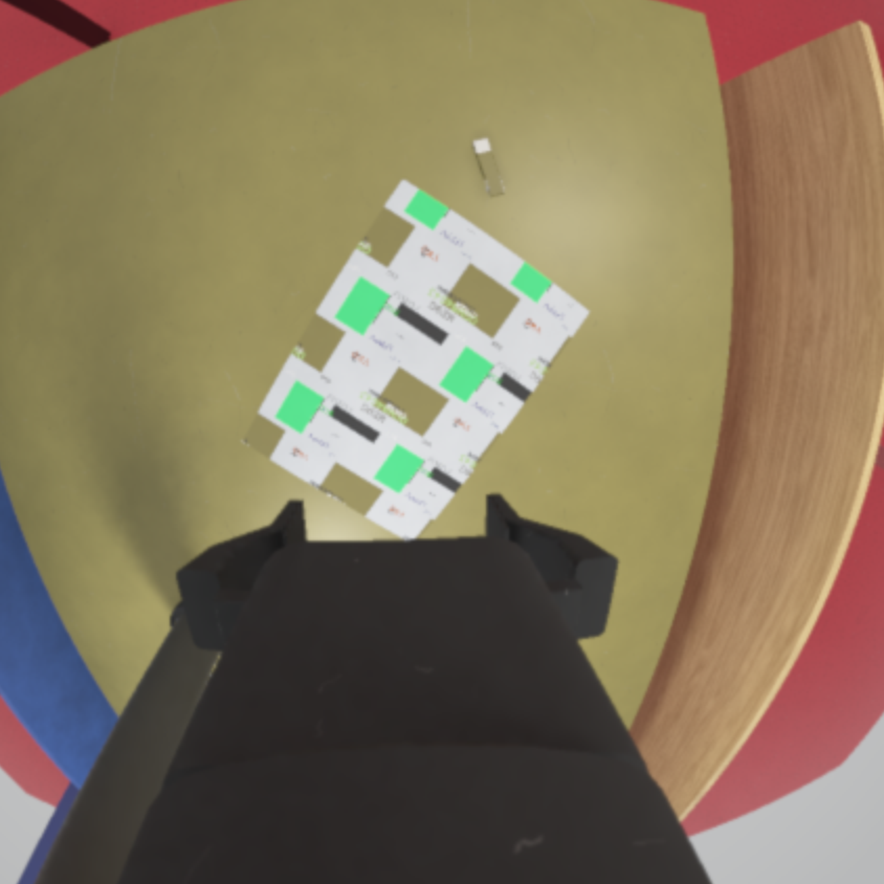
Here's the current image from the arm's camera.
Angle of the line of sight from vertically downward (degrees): 21 deg
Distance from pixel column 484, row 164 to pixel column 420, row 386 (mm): 212 millimetres
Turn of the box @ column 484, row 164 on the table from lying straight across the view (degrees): 74 deg
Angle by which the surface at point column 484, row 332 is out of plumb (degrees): 90 deg
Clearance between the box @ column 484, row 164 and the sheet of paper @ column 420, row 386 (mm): 29 millimetres
